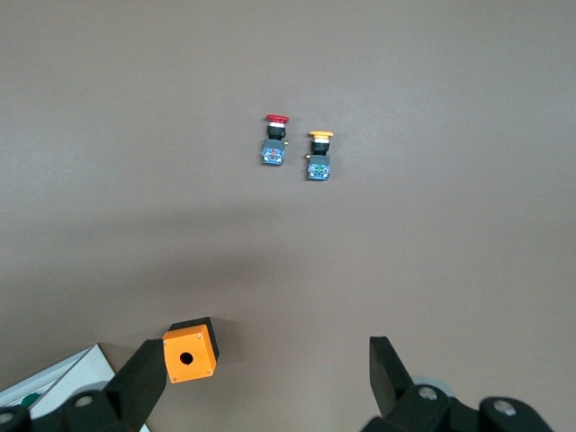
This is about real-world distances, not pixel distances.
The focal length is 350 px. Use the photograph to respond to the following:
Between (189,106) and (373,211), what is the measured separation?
35.2 centimetres

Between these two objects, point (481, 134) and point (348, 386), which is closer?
point (481, 134)

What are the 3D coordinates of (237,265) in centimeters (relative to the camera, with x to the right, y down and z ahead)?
(-9.2, 8.5, 60.8)

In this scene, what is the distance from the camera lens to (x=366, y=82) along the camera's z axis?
0.564 m

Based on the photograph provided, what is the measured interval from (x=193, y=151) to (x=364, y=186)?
29.2 cm

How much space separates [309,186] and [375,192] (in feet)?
0.373

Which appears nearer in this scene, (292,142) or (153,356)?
(153,356)

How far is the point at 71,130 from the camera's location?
57.1cm

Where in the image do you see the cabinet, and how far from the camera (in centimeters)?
(190,350), 56.6 centimeters

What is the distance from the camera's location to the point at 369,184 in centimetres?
59.0

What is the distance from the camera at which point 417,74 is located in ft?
1.848

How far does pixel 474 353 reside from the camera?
638 mm

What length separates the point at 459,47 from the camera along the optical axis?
0.557 meters

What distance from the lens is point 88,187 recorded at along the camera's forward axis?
58.6 centimetres

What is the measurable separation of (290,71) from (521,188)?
440mm

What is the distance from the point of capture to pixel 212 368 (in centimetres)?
57.7

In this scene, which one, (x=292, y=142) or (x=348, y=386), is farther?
(x=348, y=386)

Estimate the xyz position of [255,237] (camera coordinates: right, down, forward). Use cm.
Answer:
(-6.0, 3.4, 60.1)
